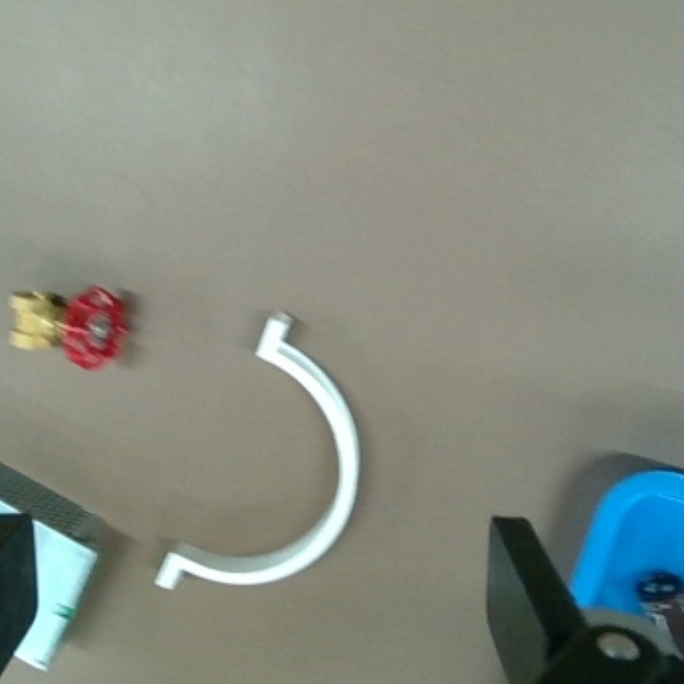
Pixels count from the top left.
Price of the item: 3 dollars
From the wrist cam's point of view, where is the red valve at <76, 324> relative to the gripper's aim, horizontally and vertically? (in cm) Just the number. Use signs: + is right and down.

(-13.2, -0.1)

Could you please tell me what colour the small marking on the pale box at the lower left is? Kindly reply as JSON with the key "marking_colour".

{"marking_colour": "green"}

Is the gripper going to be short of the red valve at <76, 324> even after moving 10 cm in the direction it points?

yep

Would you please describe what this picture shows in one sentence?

A brass valve with a red handwheel, a curved white piece, a pale box and a blue container lie on a plain brownish-grey surface, with dark gripper parts at the lower edges.

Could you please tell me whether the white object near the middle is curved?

Yes, the white object is curved.

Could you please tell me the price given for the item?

The price given is 3 dollars.

